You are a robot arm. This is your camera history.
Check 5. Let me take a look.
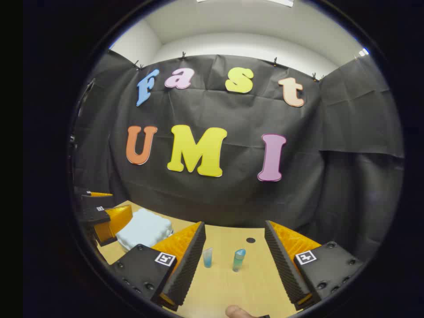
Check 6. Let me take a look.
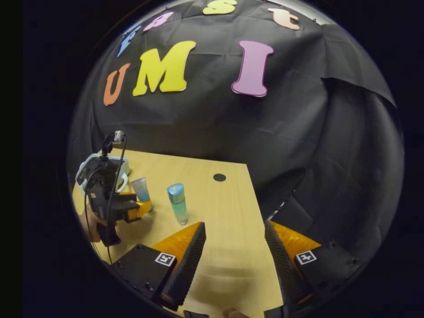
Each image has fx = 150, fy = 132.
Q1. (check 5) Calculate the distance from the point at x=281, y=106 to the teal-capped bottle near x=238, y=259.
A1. The distance of the point at x=281, y=106 from the teal-capped bottle near x=238, y=259 is about 102.4cm.

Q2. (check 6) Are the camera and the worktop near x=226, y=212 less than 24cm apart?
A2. Nope.

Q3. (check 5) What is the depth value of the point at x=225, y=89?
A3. The point at x=225, y=89 appears at a camera distance of 87.2cm.

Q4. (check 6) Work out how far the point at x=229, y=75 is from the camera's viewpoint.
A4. From the look of it, the point at x=229, y=75 is 50.5cm from the camera.

